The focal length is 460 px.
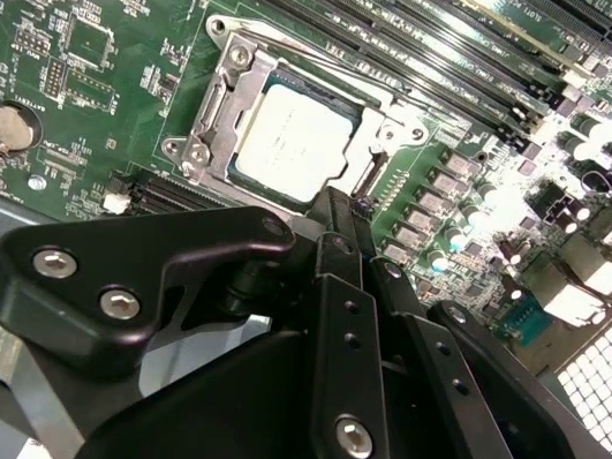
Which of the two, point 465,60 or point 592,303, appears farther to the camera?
point 592,303

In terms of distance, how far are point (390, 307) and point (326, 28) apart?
121mm

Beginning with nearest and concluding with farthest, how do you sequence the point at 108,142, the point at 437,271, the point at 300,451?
the point at 300,451 < the point at 108,142 < the point at 437,271

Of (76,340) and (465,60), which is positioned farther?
(465,60)

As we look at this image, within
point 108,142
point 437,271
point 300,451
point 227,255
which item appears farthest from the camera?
point 437,271

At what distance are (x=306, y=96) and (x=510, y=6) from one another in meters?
0.085

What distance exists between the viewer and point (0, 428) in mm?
141

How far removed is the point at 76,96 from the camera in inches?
7.75

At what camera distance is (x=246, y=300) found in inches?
4.17

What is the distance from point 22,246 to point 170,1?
0.142 metres

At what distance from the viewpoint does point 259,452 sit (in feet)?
0.204

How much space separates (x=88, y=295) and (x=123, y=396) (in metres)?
0.016

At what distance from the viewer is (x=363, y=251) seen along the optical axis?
13.6cm

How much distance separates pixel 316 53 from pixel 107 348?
152 millimetres

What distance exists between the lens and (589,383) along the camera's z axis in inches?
7.97

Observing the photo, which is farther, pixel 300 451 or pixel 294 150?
pixel 294 150

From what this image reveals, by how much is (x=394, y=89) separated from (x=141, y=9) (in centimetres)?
10.6

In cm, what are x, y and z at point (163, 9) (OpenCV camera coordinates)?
(-5.6, -8.6, 18.0)

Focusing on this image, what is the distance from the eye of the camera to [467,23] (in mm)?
178

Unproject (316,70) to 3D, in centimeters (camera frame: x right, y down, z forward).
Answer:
(0.4, -6.5, 18.7)

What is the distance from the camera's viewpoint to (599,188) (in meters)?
0.196

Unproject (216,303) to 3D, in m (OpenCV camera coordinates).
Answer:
(-0.021, 0.017, 0.105)

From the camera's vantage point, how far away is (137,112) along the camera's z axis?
200mm
